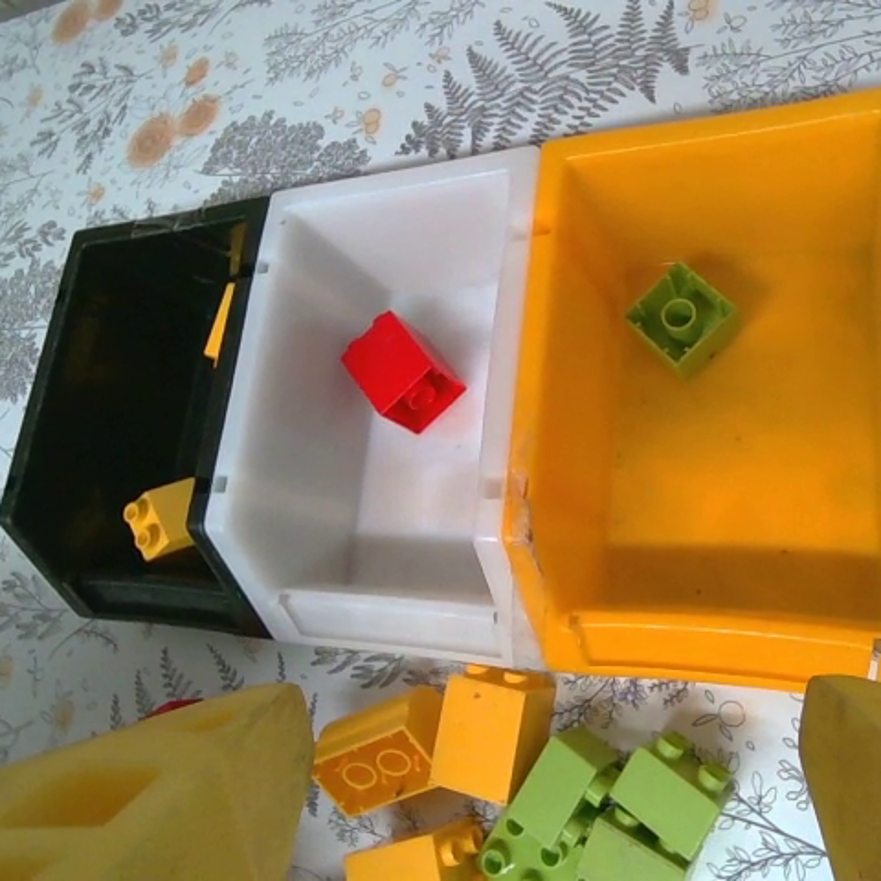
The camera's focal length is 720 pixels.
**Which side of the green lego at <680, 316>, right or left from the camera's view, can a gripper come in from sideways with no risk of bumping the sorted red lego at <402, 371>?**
Right.

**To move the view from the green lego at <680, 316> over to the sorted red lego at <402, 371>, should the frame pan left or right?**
Left.

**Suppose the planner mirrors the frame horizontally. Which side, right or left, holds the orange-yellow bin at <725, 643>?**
Left.

